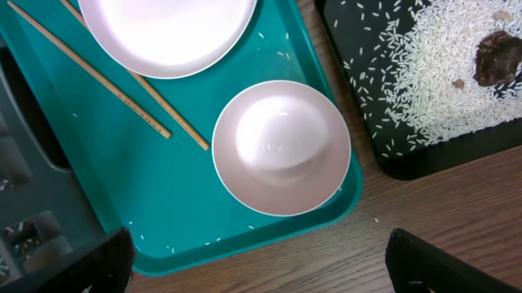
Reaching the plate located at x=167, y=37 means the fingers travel 0.096 m to the left, 0.060 m up and 0.224 m forward.
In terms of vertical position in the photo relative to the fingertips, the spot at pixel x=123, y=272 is further down.
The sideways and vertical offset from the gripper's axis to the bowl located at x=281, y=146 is 0.023 m to the right and 0.044 m down.
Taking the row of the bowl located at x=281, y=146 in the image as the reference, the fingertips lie below it.
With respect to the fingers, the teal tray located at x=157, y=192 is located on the left.
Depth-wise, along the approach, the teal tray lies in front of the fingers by 0.191 m.
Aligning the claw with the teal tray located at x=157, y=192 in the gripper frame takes 0.123 m to the left and 0.111 m down.
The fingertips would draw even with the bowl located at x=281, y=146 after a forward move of 0.177 m.
